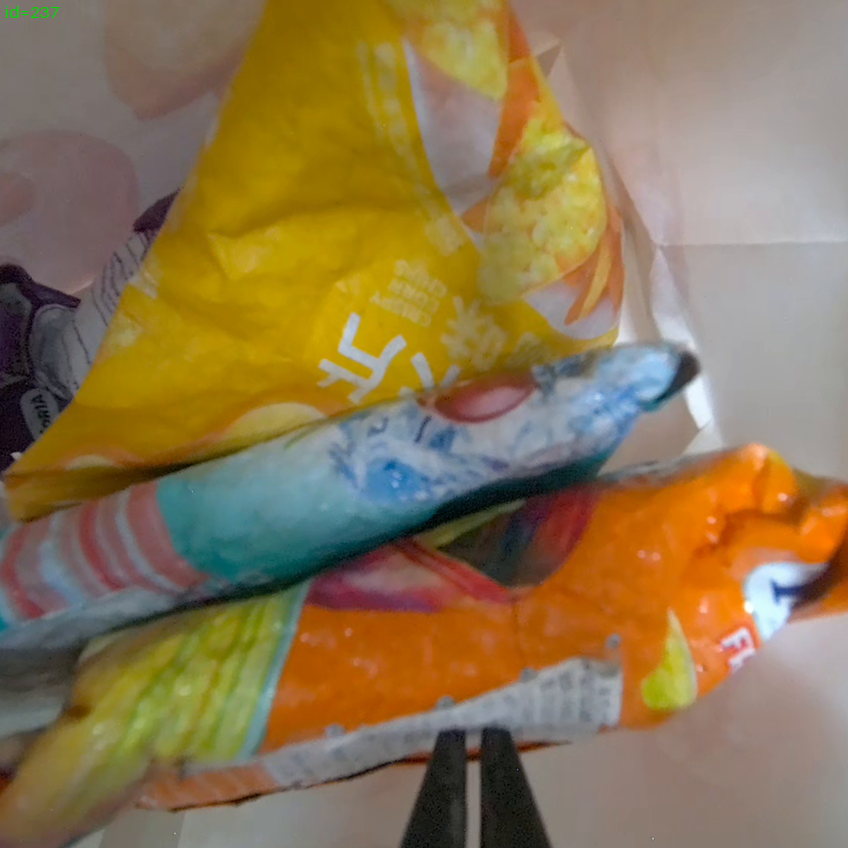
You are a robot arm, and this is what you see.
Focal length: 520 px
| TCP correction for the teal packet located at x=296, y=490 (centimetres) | left: 3, up: 5 |
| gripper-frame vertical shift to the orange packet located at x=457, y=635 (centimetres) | up: 3 |
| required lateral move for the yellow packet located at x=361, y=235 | left |
